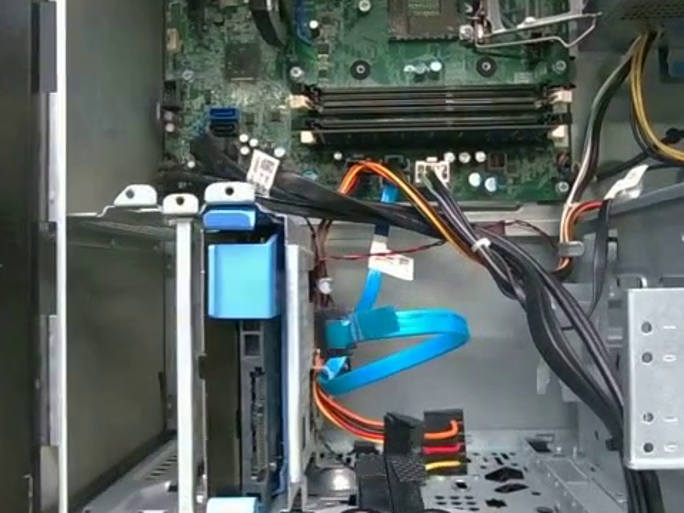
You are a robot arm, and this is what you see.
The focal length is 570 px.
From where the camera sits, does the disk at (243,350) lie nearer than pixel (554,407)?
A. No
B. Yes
B
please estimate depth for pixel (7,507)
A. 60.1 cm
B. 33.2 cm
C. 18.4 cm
C
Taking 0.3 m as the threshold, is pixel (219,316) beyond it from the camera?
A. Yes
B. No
B
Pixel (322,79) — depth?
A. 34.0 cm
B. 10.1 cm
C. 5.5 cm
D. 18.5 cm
A
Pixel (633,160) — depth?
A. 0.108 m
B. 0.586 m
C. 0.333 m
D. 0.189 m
C
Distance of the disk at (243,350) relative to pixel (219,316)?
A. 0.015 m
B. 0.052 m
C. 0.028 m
A
